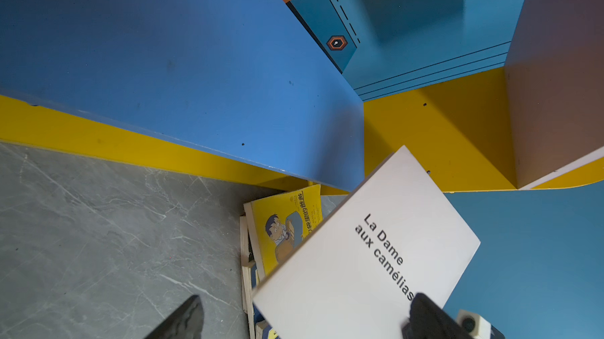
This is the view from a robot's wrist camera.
Q1. If the camera may only move in a straight line, which of the yellow book at 284,217 or the white book at 393,246 is the shorter trip to bump?
A1. The white book.

Q2. If x increases rightward in the image, is the image x of the yellow book at 284,217 minus the image x of the white book at 393,246 positive or negative?
A2. Negative.

Q3. Hauling the yellow book at 284,217 over to the white book at 393,246, which side of the yellow book at 284,217 is the trailing side, right or left?
A3. Left.

Q4. Cutting a taut straight cable from the camera to each object, which object, the white book at 393,246 or the yellow book at 284,217, gets the shorter cable?
A4. The white book.

